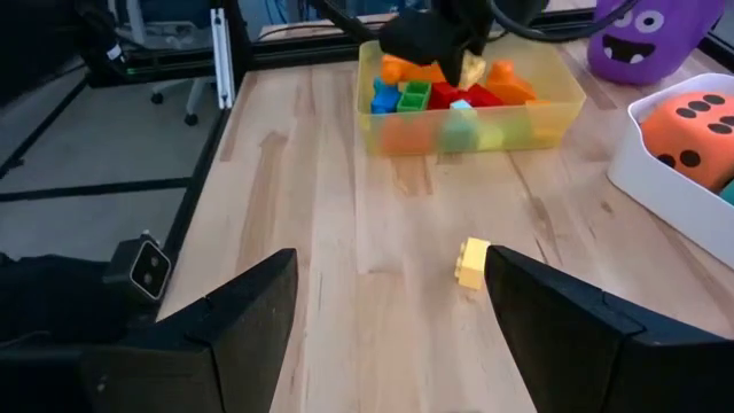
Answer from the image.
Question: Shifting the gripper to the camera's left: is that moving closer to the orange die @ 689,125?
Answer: no

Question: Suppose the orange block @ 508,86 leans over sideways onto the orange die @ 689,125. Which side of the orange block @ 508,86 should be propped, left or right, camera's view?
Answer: right

